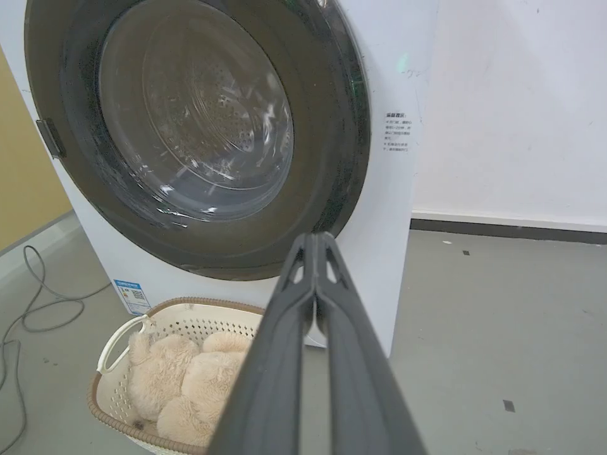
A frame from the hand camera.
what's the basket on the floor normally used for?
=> holding or carrying laundry
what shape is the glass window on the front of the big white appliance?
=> It's round.
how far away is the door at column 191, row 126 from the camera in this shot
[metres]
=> 0.491 metres
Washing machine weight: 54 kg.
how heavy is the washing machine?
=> The washing machine weighs 54 kg.
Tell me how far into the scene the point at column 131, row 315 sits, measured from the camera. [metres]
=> 0.788 metres
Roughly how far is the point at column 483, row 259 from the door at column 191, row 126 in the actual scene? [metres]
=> 0.836 metres
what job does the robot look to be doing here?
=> loading or unloading laundry
